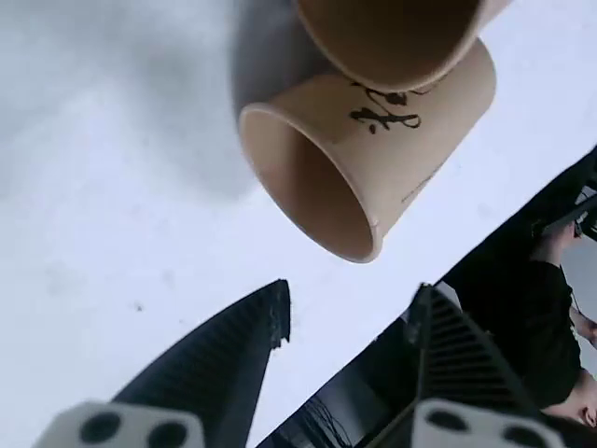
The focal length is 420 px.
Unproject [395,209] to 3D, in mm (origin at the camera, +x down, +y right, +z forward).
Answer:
(-5, 29, 141)

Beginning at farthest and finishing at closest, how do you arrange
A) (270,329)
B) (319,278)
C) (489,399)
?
(319,278) → (270,329) → (489,399)

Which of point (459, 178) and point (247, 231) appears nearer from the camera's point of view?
point (247, 231)

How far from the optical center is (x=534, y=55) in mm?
326

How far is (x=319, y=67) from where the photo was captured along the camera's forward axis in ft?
0.620

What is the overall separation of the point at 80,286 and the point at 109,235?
25mm

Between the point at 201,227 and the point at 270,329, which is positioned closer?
the point at 270,329

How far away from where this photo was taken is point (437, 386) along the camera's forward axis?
8.5cm

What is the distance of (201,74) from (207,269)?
0.338 ft

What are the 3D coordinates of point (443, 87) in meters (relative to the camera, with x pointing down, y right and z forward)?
(-0.047, 0.046, 0.144)

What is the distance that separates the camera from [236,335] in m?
0.106

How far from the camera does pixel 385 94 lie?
135 millimetres

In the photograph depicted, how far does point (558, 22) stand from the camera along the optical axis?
0.314 metres

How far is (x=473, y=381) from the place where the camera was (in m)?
0.088

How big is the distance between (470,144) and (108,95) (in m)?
0.304

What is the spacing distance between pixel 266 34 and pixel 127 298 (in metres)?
0.128

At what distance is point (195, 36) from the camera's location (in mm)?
142

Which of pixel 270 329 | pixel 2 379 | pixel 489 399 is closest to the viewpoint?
pixel 489 399

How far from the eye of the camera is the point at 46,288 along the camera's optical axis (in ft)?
0.524

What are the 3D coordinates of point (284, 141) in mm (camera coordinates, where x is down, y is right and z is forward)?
(-35, -10, 178)

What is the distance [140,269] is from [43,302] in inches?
1.51

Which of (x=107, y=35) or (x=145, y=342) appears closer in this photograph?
(x=107, y=35)

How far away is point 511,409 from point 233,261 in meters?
0.171
